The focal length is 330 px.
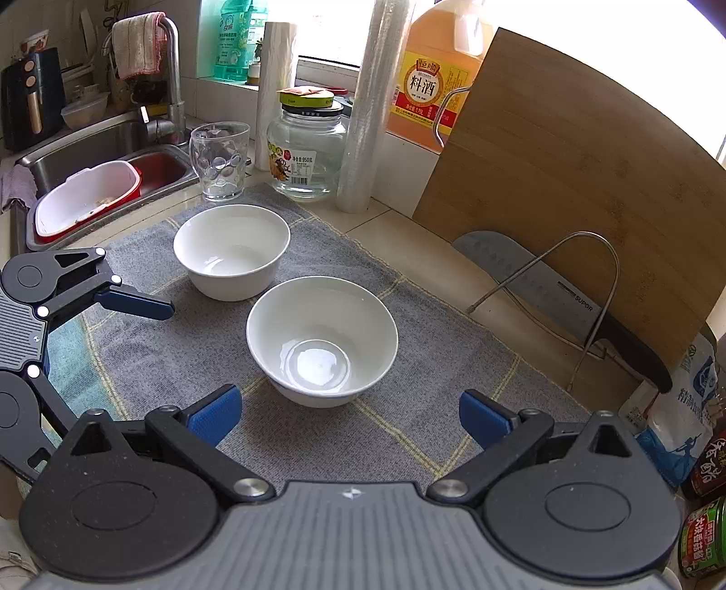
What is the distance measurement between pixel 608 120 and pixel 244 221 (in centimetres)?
39.4

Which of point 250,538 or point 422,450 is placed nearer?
point 250,538

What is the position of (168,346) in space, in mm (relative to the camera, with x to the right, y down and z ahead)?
(-160, 31, 265)

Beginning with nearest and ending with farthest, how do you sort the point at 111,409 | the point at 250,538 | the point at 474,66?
the point at 250,538, the point at 111,409, the point at 474,66

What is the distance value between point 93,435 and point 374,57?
1.365 ft

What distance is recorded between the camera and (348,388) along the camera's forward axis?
0.26 meters

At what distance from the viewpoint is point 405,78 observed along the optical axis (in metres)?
0.37

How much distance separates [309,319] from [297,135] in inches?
10.20

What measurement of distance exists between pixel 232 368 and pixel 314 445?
0.09 meters

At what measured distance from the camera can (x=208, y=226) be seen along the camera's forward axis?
12.56 inches

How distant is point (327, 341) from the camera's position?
0.962ft

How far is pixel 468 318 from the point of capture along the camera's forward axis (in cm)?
35.1

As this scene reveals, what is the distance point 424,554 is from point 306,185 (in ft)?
1.51

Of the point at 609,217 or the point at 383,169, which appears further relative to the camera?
the point at 383,169

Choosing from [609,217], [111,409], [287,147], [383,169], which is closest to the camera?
[111,409]

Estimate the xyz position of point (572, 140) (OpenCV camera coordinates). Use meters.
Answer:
(0.219, -0.167, 0.249)

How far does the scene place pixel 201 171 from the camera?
0.40 m

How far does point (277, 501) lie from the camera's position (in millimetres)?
51

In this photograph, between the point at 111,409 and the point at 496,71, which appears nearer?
the point at 111,409

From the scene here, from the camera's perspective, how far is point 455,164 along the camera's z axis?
32.1cm

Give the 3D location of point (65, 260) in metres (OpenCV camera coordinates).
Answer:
(-0.188, -0.033, 0.162)

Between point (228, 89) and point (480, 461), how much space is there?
30.41 inches

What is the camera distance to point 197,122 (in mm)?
666
